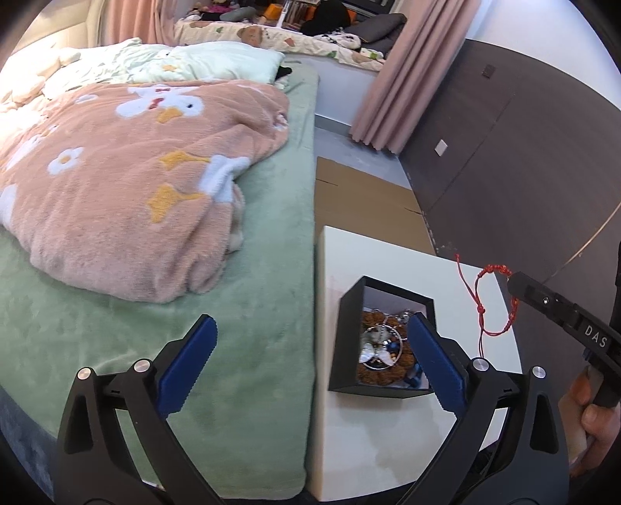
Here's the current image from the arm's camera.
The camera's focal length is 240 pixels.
Prompt: How far is it from the white table seen at (388, 439) over to the small black open-topped jewelry box seen at (382, 342)?
[A] 23.1 centimeters
[B] 6.5 centimeters
[C] 12.2 centimeters
[D] 3.4 centimeters
Response: [C] 12.2 centimeters

Prompt: Quick one: depth of the green bedspread seen at (248, 350)?
[A] 37.9 centimeters
[B] 22.4 centimeters
[C] 64.2 centimeters
Response: [B] 22.4 centimeters

Prompt: Work out how far the spot at pixel (444, 344) is from the green bedspread seen at (248, 350).
[A] 5.4 centimeters
[B] 10.3 centimeters
[C] 19.7 centimeters
Response: [C] 19.7 centimeters

Prompt: Seen from the camera, which is farther off, the white table seen at (388, 439) or the spot at pixel (444, 344)?
[A] the white table seen at (388, 439)
[B] the spot at pixel (444, 344)
Response: [A] the white table seen at (388, 439)

Prompt: What's the 3D distance the spot at pixel (462, 367) to the spot at pixel (445, 181)?
[A] 385.2 centimeters
[B] 138.4 centimeters
[C] 230.9 centimeters
Response: [B] 138.4 centimeters

Prompt: In this picture, how far from the camera is the spot at pixel (475, 198)?
[A] 137.4 centimeters
[B] 93.7 centimeters
Response: [B] 93.7 centimeters

Prompt: How far away does the small black open-topped jewelry box seen at (382, 342) sit from the point where this was shot?
[A] 49.0 centimeters
[B] 24.3 centimeters
Response: [B] 24.3 centimeters

Prompt: The spot at pixel (261, 102) is how far from the camera?
[A] 18.3 centimeters
[B] 44.0 centimeters
[C] 28.4 centimeters
Response: [B] 44.0 centimeters

